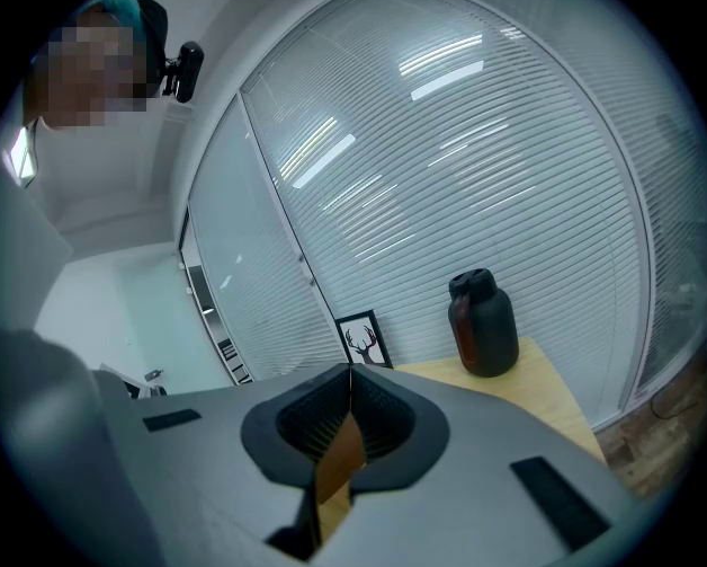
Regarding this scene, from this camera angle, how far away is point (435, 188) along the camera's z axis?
37.9 centimetres

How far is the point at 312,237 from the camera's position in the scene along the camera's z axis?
585 millimetres

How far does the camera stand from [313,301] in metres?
0.649

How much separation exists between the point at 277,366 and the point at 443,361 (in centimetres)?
92.0

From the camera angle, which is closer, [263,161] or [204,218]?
[263,161]

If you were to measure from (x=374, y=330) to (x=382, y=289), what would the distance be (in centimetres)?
12.9

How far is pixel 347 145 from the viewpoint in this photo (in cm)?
44.4

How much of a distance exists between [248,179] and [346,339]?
2.810 feet

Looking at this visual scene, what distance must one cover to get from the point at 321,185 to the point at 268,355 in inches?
38.29

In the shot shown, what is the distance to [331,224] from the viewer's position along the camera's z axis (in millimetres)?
539

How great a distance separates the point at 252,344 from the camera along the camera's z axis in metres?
1.008

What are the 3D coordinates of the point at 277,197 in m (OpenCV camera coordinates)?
(-0.295, -0.331, 0.585)

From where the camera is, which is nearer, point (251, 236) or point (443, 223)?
point (443, 223)

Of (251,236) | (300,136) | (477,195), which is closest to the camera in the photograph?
(477,195)

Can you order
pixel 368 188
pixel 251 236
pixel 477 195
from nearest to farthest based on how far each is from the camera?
pixel 477 195 < pixel 368 188 < pixel 251 236

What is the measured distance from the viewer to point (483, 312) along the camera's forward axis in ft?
0.873

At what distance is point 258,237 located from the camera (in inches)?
28.33

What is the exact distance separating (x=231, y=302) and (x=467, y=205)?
1.337m

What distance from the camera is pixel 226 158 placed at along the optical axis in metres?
0.734

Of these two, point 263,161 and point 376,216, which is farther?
point 263,161

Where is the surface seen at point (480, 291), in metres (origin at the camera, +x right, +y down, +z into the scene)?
(0.235, 0.015, 0.273)

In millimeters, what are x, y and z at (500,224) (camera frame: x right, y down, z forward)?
(362, -143, 328)

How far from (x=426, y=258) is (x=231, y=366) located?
2.517 metres
